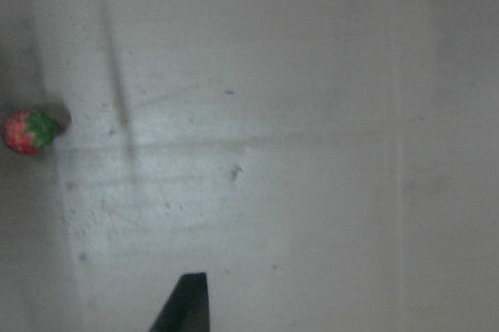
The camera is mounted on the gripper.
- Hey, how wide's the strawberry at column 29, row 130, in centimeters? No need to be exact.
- Maybe 3 centimeters.
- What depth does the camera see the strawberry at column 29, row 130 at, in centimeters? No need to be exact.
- About 34 centimeters.
